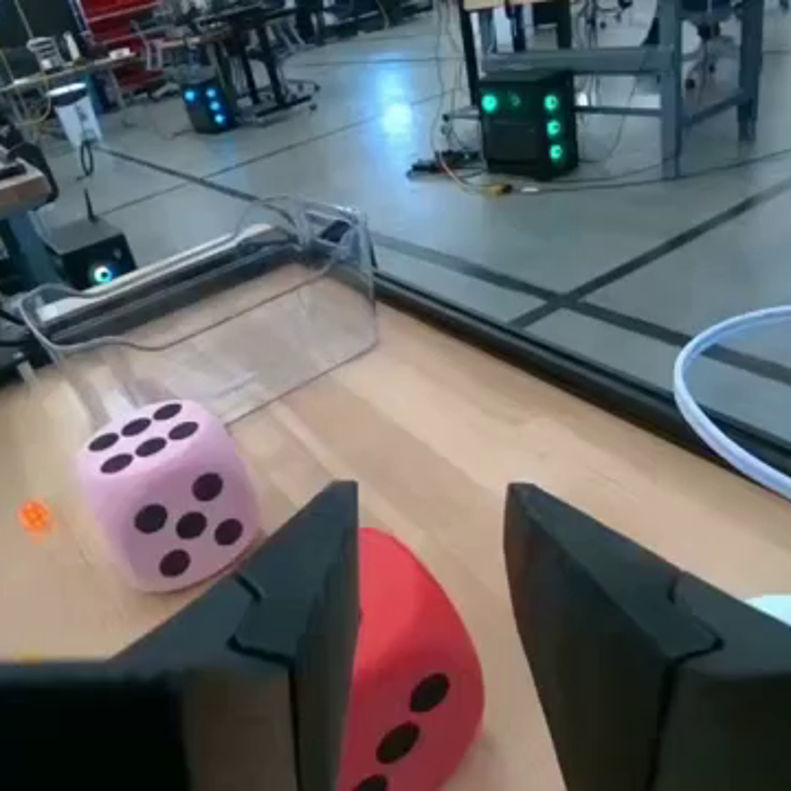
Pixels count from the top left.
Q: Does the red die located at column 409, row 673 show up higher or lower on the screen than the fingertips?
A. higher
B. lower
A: B
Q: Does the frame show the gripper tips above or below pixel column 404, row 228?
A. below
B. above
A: A
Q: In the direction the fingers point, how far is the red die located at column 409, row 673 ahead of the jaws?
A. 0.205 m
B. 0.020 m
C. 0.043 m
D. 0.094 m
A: D
